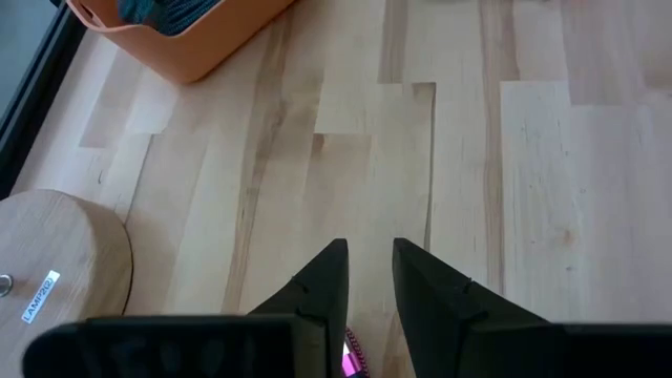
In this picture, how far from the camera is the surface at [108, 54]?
33.5 cm from the camera.
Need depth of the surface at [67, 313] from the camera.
I'd say 20.8 cm.
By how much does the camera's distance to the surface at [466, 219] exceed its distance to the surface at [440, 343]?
Close to 14.4 cm.
